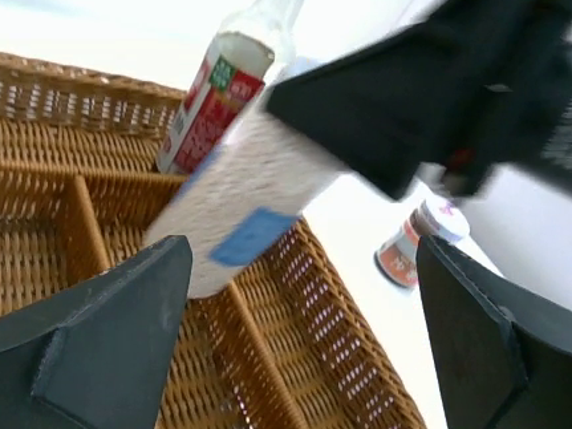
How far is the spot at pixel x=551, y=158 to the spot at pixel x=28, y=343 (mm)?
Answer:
around 180 mm
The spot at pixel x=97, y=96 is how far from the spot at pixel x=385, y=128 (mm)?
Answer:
around 345 mm
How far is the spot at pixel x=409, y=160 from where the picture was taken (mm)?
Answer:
around 193 mm
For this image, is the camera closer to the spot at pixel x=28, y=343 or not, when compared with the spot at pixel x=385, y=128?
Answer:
yes
